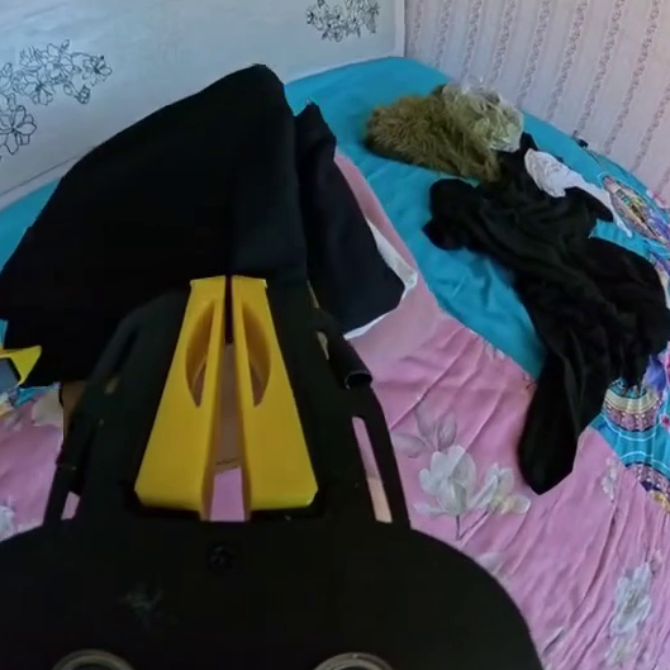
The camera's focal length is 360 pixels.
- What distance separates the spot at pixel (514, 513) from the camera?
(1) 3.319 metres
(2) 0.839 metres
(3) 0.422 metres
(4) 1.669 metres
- 3
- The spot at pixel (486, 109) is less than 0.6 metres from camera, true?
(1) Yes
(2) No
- 2
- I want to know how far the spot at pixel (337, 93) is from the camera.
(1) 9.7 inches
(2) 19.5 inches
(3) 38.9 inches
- 3
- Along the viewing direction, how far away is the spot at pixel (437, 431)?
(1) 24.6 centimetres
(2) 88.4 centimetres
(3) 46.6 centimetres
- 3
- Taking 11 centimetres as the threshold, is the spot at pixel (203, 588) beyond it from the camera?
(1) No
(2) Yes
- 1
